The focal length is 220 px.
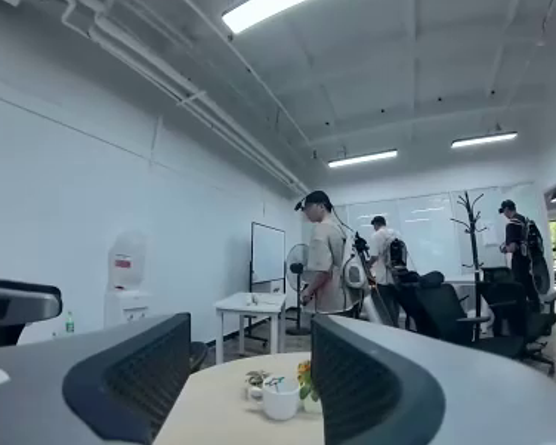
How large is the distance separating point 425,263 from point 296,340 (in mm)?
2994

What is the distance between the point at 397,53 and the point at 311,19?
49.20 inches

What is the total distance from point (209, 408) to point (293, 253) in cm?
312.8

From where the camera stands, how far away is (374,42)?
226.9 centimetres

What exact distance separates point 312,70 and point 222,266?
9.907 ft

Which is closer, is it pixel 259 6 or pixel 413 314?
pixel 259 6

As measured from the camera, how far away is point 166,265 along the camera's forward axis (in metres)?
2.137

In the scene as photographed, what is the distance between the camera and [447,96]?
313.5cm

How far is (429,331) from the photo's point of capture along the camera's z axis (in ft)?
6.248

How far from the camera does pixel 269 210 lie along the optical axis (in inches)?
171.78

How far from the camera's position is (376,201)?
4640mm

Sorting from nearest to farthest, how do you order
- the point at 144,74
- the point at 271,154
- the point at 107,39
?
1. the point at 107,39
2. the point at 144,74
3. the point at 271,154

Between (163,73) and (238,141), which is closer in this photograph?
(163,73)

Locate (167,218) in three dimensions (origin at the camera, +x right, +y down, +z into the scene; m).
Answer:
(-1.166, -0.038, 2.195)

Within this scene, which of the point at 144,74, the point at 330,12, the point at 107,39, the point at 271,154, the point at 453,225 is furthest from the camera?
the point at 453,225

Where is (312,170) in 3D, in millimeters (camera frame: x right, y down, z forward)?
(846, -1234, 5274)

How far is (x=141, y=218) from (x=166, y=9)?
220.0 centimetres

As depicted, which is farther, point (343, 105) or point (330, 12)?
point (343, 105)

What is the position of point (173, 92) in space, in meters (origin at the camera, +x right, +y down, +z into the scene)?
(-0.992, -1.266, 1.815)

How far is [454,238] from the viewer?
3930mm

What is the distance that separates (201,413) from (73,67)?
255.4 cm

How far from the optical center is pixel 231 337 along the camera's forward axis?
299.3 cm

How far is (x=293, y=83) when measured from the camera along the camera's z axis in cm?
286.6
